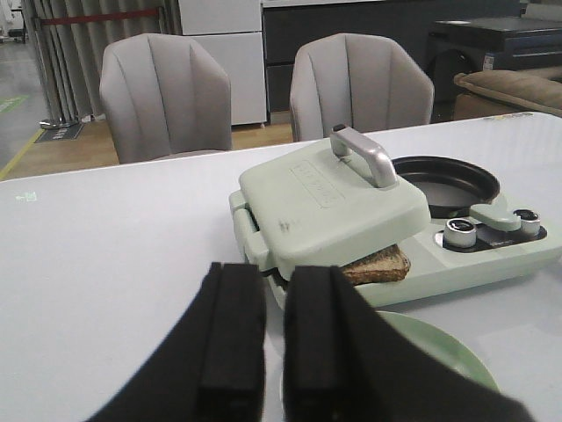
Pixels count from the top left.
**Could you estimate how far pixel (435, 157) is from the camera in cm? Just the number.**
66.8

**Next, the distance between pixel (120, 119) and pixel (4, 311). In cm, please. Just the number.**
118.5

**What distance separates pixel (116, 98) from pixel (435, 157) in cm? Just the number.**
126.1

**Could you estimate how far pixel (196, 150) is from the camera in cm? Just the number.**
183.2

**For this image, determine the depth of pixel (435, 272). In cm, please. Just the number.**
44.6

